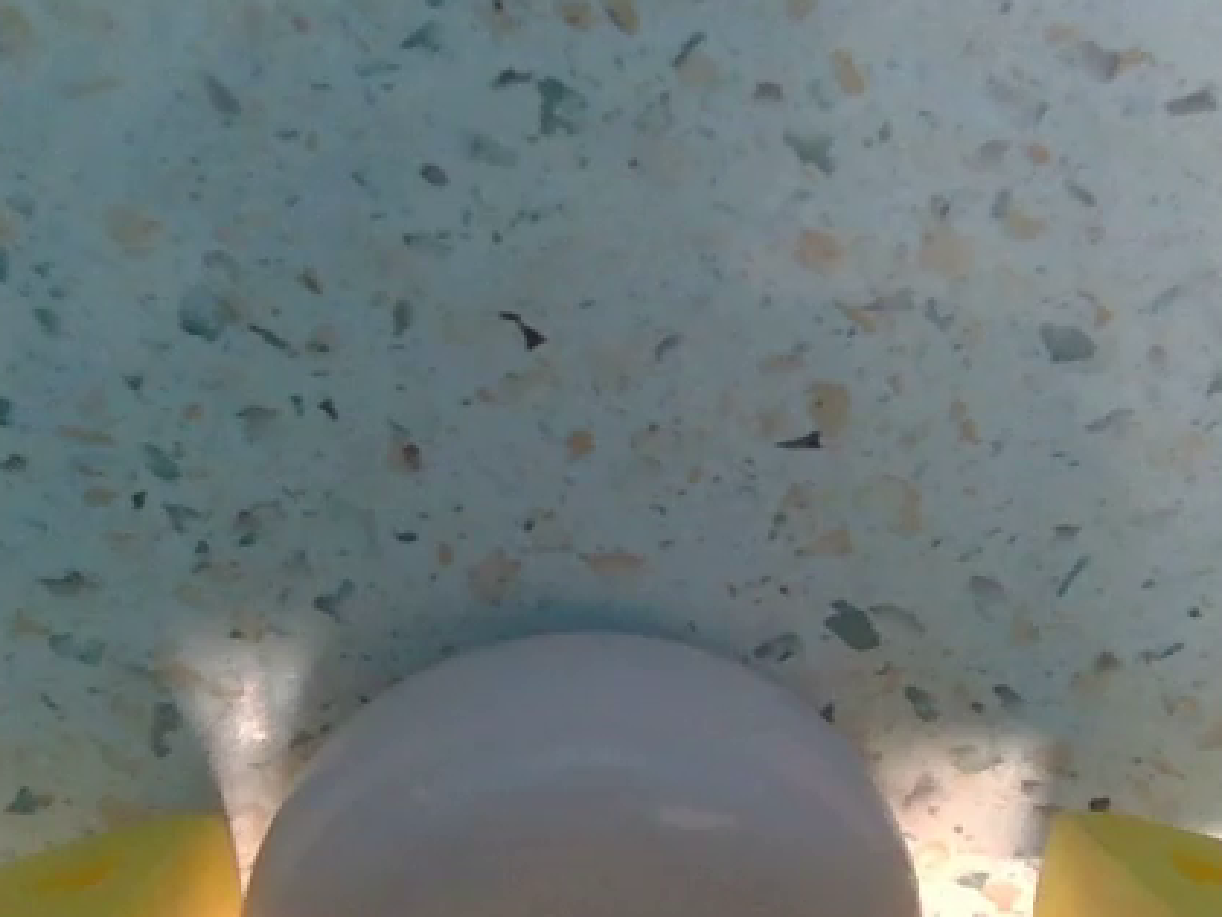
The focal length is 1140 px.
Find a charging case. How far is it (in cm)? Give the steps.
Pixel: (577, 886)
Opposite edges: (248, 883), (915, 883)
Span in pixels = 915 - 248 = 667 px
Physical span: about 4.6 cm
Depth = focal length * physical span / span in pixels = 1140 * 4.6 / 667 = 7.9 cm
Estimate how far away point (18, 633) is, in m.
0.086
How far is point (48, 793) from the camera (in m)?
0.091
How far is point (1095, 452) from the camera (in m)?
0.085
